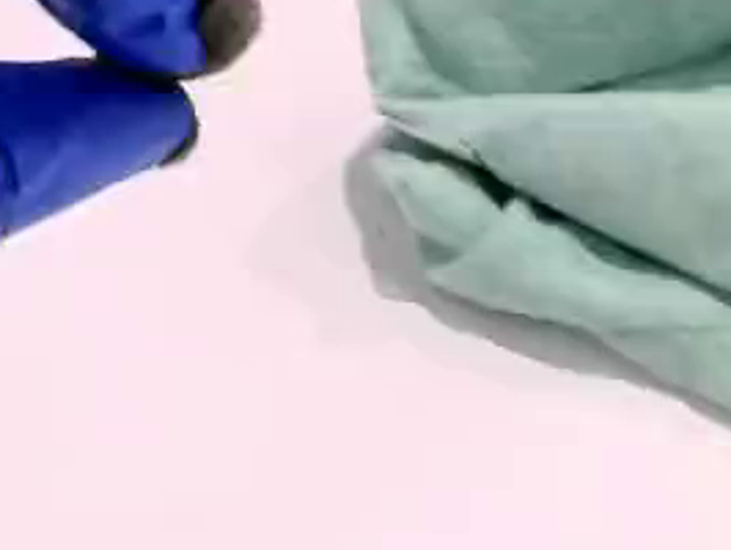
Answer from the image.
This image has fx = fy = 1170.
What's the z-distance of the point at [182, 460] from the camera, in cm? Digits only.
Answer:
20.9
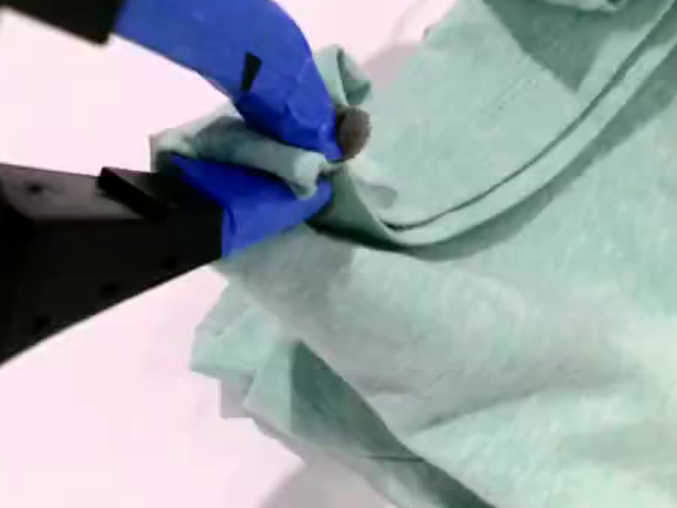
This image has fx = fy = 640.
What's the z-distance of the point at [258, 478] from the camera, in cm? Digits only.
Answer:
18.3
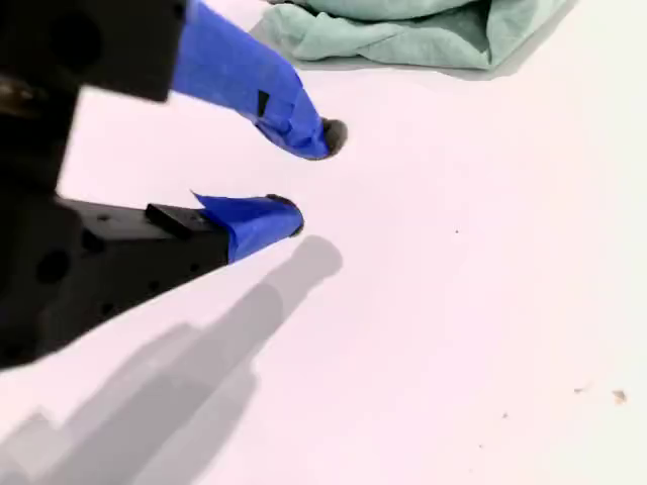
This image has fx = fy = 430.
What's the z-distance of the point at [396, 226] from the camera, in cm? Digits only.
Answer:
16.1
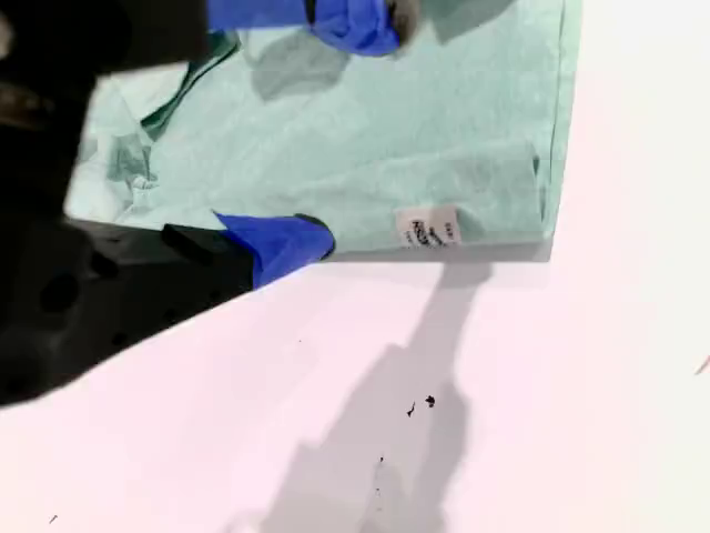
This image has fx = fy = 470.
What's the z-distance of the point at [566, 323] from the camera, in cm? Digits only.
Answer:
13.4
